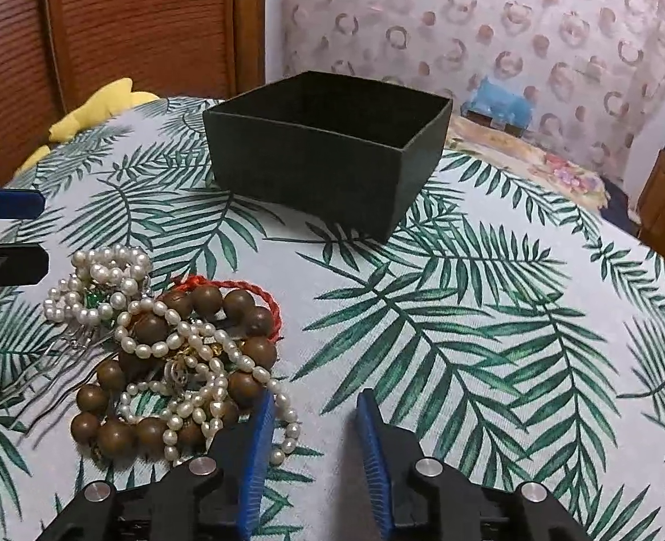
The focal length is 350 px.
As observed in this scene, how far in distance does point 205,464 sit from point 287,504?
4.8cm

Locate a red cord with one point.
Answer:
[260,294]

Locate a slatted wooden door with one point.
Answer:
[89, 15]

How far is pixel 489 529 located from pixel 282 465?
0.248 feet

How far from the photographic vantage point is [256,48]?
1.948 meters

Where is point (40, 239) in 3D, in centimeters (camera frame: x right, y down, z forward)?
(-21.5, -3.1, 19.4)

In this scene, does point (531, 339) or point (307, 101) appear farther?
point (307, 101)

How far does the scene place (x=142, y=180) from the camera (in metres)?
0.243

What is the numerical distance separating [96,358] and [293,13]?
2.390 metres

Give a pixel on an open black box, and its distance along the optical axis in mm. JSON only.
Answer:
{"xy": [317, 169], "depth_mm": 184}

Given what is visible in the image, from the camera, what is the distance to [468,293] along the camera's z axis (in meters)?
0.171

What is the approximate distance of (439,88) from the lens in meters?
1.770

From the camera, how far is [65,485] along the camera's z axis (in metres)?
0.089

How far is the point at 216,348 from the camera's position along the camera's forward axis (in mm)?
129

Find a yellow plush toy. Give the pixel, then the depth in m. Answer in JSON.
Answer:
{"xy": [101, 106], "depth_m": 0.555}

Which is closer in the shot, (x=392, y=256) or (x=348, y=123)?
(x=392, y=256)

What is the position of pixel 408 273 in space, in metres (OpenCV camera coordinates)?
(0.039, 0.001, 0.179)

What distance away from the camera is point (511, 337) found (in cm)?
15.3

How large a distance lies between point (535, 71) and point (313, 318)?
203.2cm

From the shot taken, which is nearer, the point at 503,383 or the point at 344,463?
the point at 344,463

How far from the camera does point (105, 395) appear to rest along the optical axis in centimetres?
11.2
